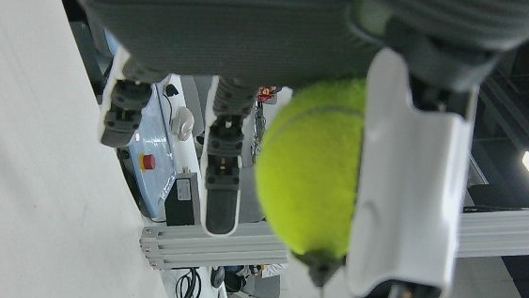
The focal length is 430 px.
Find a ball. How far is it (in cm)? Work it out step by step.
Position in the image: (318, 172)
Edges: (298, 254), (316, 84)
Apparent size = √((316 - 298)² + (254 - 84)²) = 171 px
Actual size ≈ 4.5 cm
Depth = focal length · actual size / apparent size = 430 · 4.5 / 171 = 11.3 cm
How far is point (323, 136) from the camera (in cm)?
10.8
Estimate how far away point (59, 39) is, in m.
0.446
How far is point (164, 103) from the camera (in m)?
1.019
